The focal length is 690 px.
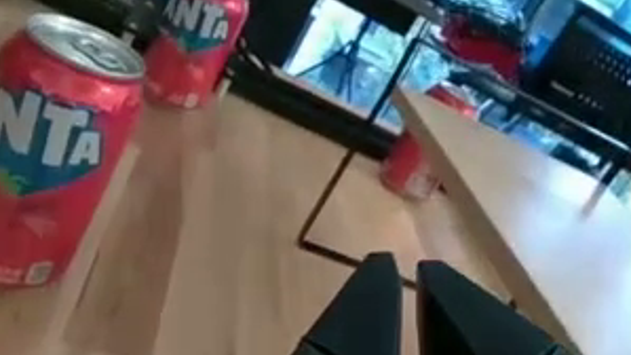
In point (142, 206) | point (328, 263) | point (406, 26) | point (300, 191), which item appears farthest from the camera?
point (406, 26)

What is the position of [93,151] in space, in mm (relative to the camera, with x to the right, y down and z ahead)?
(-99, -12, 314)

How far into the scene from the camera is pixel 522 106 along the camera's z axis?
180.1 cm

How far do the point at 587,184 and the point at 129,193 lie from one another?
323 mm

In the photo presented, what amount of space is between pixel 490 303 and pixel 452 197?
25.9 centimetres

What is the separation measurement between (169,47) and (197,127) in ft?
0.245

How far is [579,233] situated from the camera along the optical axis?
14.08 inches

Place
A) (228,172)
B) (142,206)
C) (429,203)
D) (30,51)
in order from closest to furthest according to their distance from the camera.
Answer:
(30,51), (142,206), (228,172), (429,203)

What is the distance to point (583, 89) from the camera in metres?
1.837

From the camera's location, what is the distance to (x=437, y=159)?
1.232 ft

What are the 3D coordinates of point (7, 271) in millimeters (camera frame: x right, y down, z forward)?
(-145, 44, 333)

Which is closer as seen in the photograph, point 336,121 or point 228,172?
point 228,172

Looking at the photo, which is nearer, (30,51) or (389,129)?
(30,51)

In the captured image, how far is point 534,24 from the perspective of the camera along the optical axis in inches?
116.13

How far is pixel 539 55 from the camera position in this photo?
190.4 cm

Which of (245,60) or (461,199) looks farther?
(245,60)

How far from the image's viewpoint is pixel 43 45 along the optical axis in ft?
0.964

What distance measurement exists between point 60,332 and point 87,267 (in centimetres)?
5.6

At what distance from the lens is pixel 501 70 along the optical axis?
6.795ft

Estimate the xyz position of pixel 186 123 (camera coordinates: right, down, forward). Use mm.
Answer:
(-113, -48, 615)

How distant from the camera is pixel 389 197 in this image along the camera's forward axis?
0.708 metres

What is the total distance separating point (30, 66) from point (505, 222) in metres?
0.218
